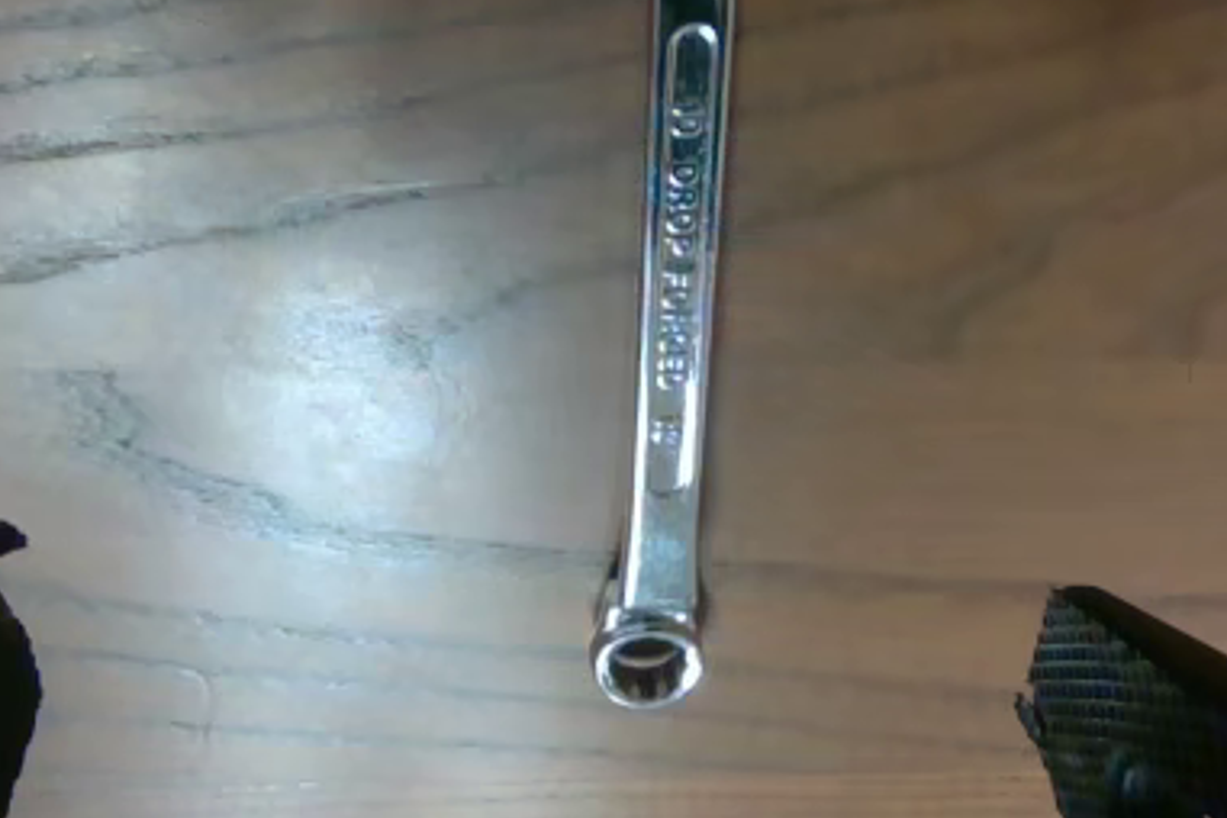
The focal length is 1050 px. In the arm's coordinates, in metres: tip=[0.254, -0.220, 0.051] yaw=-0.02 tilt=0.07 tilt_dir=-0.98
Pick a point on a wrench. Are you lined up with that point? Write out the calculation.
Wrench: at (671, 429)
Where the gripper would land: (505, 322)
Error right in the picture ≈ 0.024 m
Error up in the picture ≈ -0.017 m
Picture right, in the arm's axes = (cos(yaw), sin(yaw)) = (cos(-0.02), sin(-0.02)) = (1.000, -0.020)
Picture up, in the arm's axes = (-sin(yaw), cos(yaw)) = (0.020, 1.000)
Move = error right × picture right + error up × picture up = 0.024 × (1.000, -0.020) + (-0.017) × (0.020, 1.000) = (0.024, -0.017) m
Goal = tip + move = (0.254, -0.220) + (0.024, -0.017) = (0.278, -0.237) m
Length of the move = √(0.024² + (-0.017)²) = 0.029 m
Lined up (within 0.02 m)? 0.029 ≥ 0.02, so no
